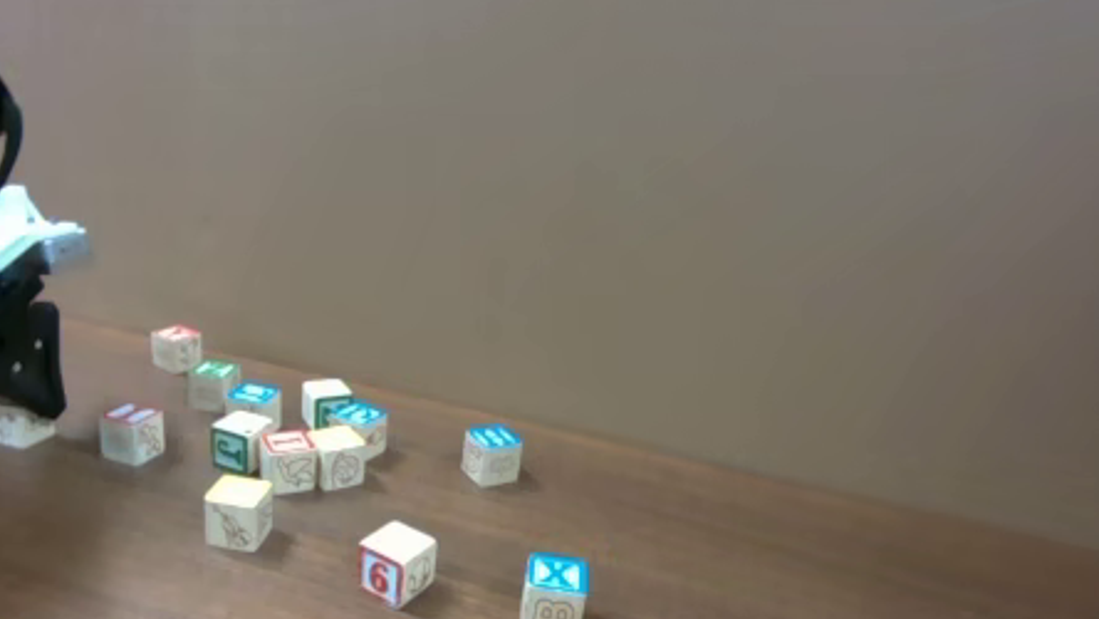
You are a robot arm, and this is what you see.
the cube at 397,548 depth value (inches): 16
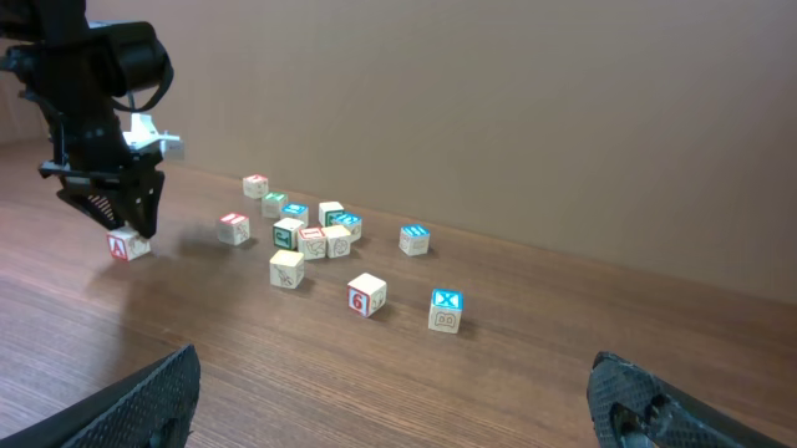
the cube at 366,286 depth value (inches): 16
